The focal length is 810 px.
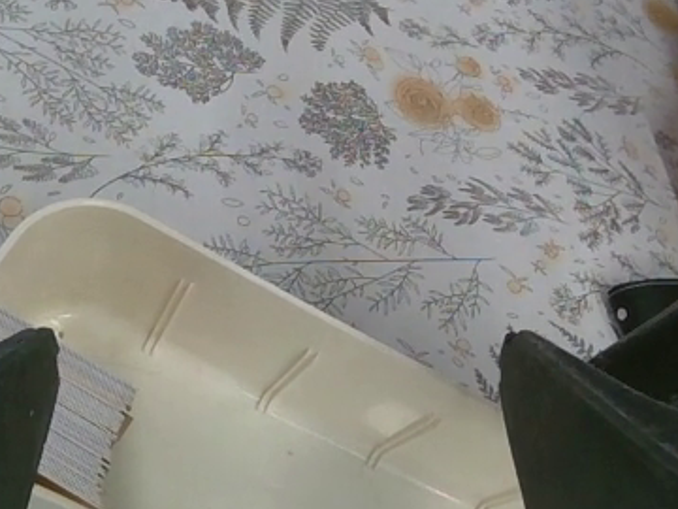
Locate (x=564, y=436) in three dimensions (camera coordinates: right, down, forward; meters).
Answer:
(0.033, 0.027, 0.120)

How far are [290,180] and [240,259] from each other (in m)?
0.060

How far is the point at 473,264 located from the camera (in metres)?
0.447

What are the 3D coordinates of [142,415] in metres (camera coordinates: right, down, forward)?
(-0.081, 0.066, 0.329)

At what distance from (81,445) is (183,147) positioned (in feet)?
0.679

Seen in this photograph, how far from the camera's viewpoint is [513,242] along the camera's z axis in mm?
468

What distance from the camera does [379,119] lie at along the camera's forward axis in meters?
0.474

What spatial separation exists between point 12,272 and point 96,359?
0.239ft

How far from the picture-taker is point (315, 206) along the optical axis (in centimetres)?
42.1

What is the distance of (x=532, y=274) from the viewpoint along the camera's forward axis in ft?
1.514

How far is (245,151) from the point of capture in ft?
1.378

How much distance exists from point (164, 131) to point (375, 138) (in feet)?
0.407

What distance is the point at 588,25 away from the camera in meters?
0.616

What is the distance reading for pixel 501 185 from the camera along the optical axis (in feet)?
1.600

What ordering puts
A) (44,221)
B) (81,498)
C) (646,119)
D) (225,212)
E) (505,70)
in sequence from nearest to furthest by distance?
(81,498)
(44,221)
(225,212)
(505,70)
(646,119)

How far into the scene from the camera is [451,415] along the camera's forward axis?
1.042ft

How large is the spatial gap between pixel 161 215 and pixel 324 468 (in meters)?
0.138

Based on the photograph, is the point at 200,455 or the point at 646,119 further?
the point at 646,119

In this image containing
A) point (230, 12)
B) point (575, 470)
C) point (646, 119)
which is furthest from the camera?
point (646, 119)

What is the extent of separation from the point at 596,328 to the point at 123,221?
0.288 m

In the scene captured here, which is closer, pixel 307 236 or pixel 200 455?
pixel 200 455

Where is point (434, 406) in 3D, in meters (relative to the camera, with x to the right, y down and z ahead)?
(0.036, 0.058, 0.315)

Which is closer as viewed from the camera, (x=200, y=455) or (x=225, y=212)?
(x=200, y=455)
